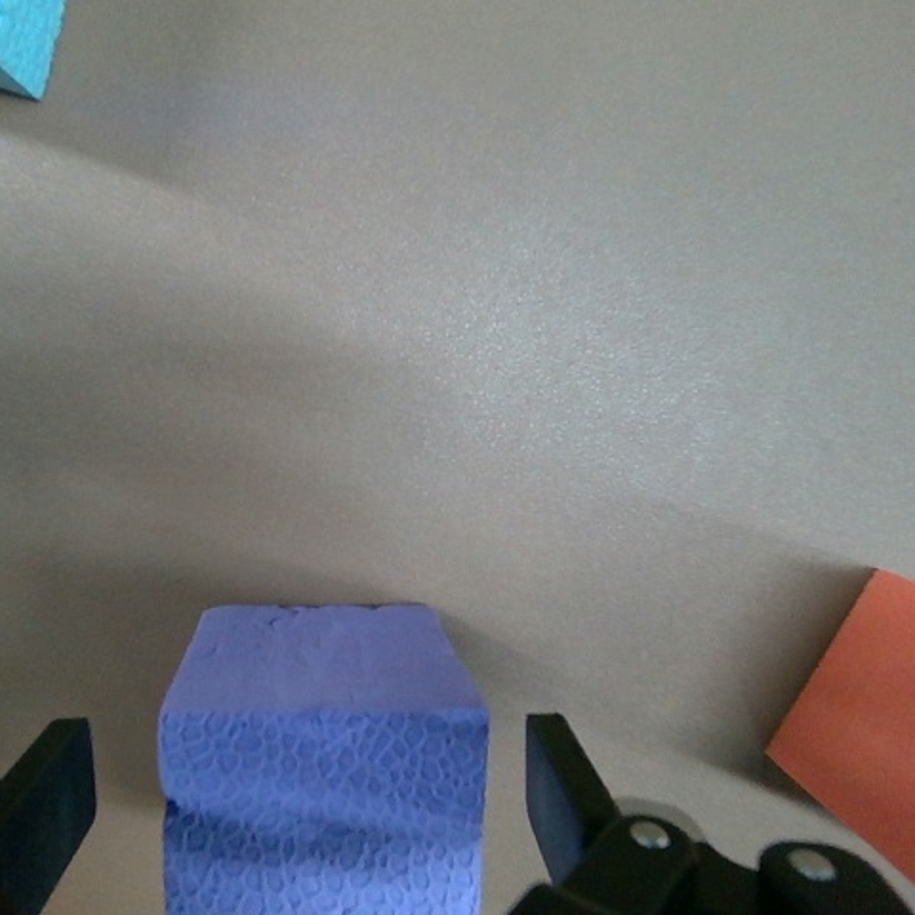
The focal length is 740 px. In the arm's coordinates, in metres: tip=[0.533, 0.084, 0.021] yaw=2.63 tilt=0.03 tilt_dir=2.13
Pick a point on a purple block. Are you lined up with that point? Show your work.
Purple block: pixel (326, 729)
Where the gripper would land: (310, 729)
Offset right in the picture ≈ 0.004 m
Offset up in the picture ≈ 0.015 m
Picture right, in the arm's axes = (cos(yaw), sin(yaw)) = (cos(2.63), sin(2.63)) = (-0.872, 0.490)
Picture up, in the arm's axes = (-sin(yaw), cos(yaw)) = (-0.490, -0.872)
Move = offset right * picture right + offset up * picture up = 0.004 * (-0.872, 0.490) + 0.015 * (-0.490, -0.872) = (-0.011, -0.011) m
Target = tip + move = (0.533, 0.084) + (-0.011, -0.011) = (0.522, 0.073) m
Length of the move = sqrt((-0.011)^2 + (-0.011)^2) = 0.016 m
Lined up (within 0.02 m)? 0.016 < 0.02, so yes
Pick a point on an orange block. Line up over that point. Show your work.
Orange block: pixel (870, 738)
Where the gripper would land: (310, 729)
Offset right in the picture ≈ 0.134 m
Offset up in the picture ≈ -0.011 m
Picture right, in the arm's axes = (cos(yaw), sin(yaw)) = (cos(2.63), sin(2.63)) = (-0.872, 0.490)
Picture up, in the arm's axes = (-sin(yaw), cos(yaw)) = (-0.490, -0.872)
Move = offset right * picture right + offset up * picture up = 0.134 * (-0.872, 0.490) + (-0.011) * (-0.490, -0.872) = (-0.111, 0.075) m
Target = tip + move = (0.533, 0.084) + (-0.111, 0.075) = (0.422, 0.159) m
Length of the move = sqrt((-0.111)^2 + 0.075^2) = 0.134 m
Lined up before moving (within 0.02 m)? 0.134 >= 0.02, so no
